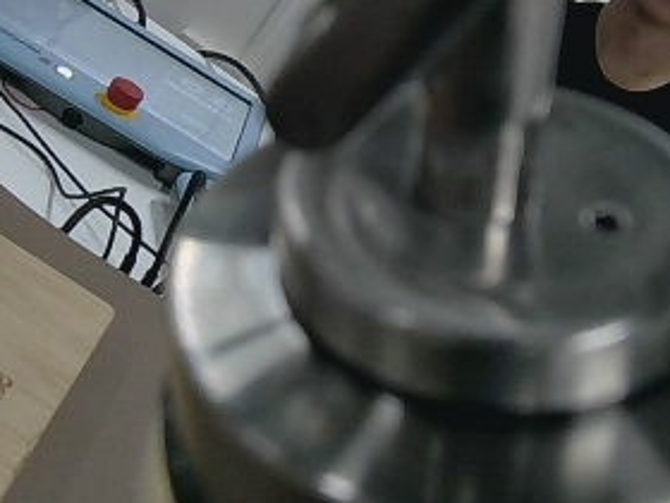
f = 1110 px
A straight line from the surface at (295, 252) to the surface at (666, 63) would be 1.42m long.
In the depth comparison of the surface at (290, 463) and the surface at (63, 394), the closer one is the surface at (290, 463).
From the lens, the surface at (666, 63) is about 1.48m away.
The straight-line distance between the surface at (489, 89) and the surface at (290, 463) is 0.05m.
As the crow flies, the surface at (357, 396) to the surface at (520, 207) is 0.03m.
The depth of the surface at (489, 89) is 0.14m.
